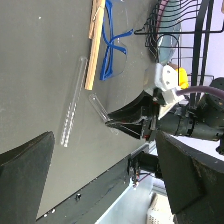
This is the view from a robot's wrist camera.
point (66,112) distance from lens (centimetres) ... 29.1
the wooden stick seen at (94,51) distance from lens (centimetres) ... 31.3
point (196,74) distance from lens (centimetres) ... 46.4
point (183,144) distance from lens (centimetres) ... 11.4
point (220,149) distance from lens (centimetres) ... 30.9
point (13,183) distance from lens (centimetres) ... 8.2
